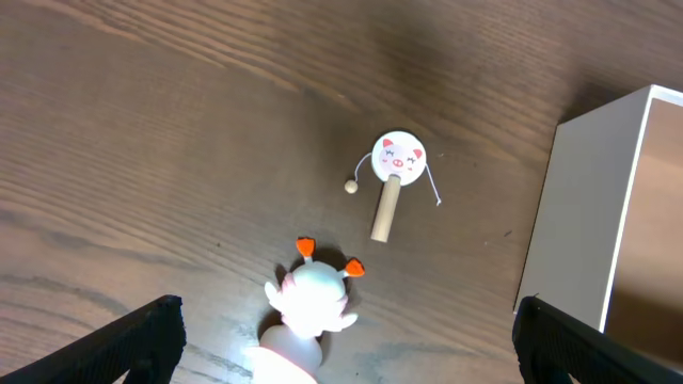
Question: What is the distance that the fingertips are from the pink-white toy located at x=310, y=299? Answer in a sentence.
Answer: The separation between the fingertips and the pink-white toy located at x=310, y=299 measures 18.0 cm.

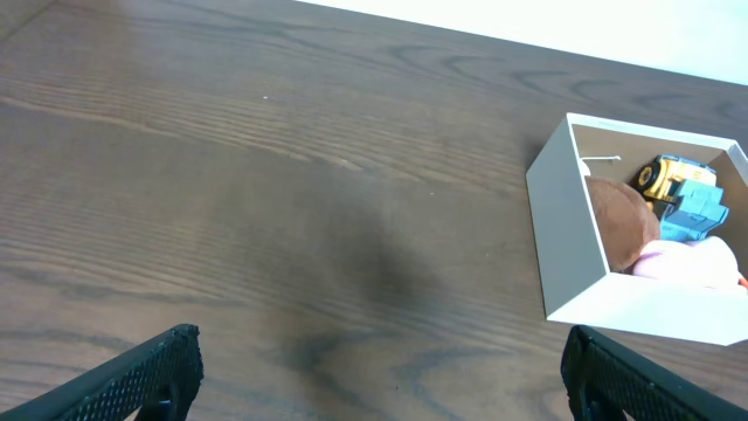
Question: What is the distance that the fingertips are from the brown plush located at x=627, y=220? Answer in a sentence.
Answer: The separation between the fingertips and the brown plush located at x=627, y=220 measures 34.2 cm.

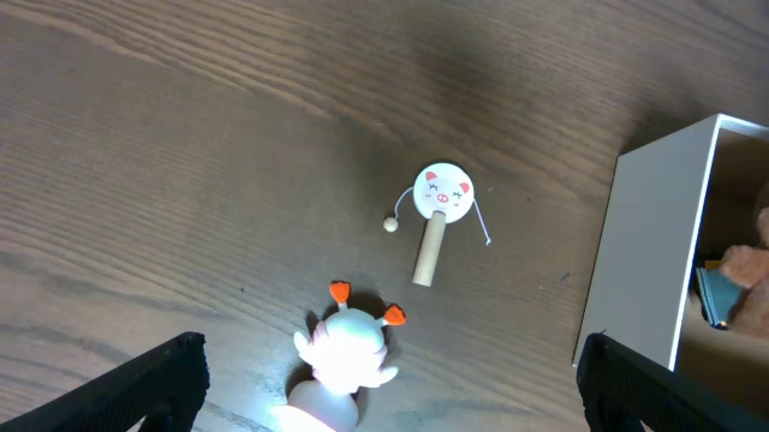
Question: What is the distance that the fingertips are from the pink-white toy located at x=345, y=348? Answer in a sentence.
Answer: The separation between the fingertips and the pink-white toy located at x=345, y=348 measures 18.4 cm.

